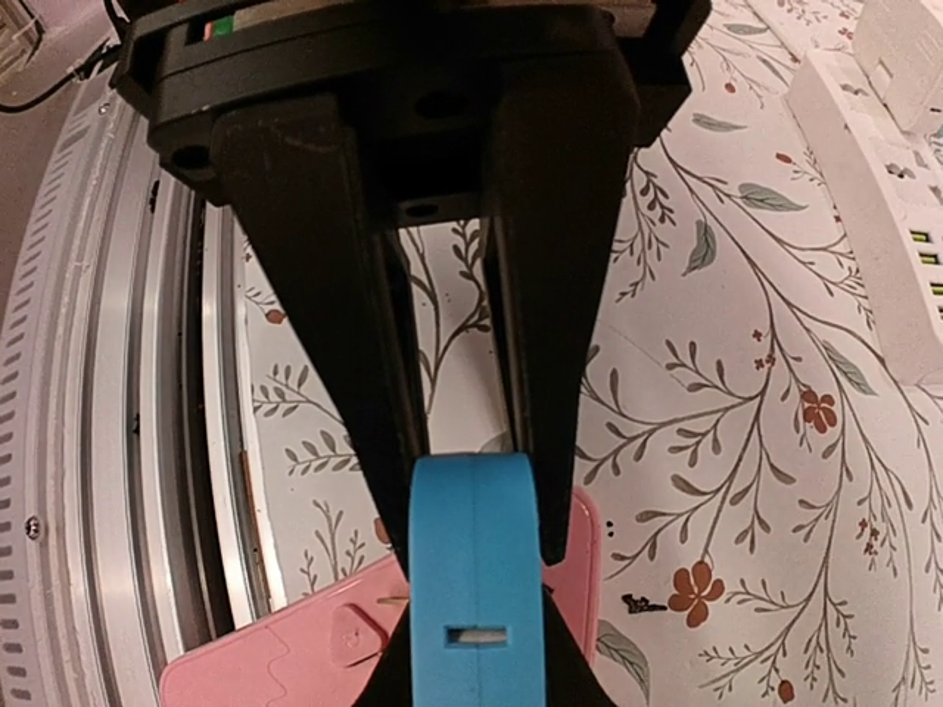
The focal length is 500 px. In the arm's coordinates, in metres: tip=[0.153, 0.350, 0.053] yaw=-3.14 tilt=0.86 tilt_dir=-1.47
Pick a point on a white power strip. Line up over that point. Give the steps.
White power strip: pixel (881, 170)
Spot straight below the gripper: (479, 610)
Offset right in the image ≈ 0.158 m
Offset up in the image ≈ 0.129 m
Image right, in the arm's axes = (cos(yaw), sin(yaw)) = (cos(-3.14), sin(-3.14)) = (-1.000, -0.002)
Image up, in the arm's axes = (-sin(yaw), cos(yaw)) = (0.002, -1.000)
Move = offset right × image right + offset up × image up = 0.158 × (-1.000, -0.002) + 0.129 × (0.002, -1.000) = (-0.158, -0.129) m
Goal = tip + move = (0.153, 0.350) + (-0.158, -0.129) = (-0.005, 0.221) m
Length of the move = √((-0.158)² + (-0.129)²) = 0.204 m
Already lined up (within 0.02 m)? 0.204 ≥ 0.02, so no
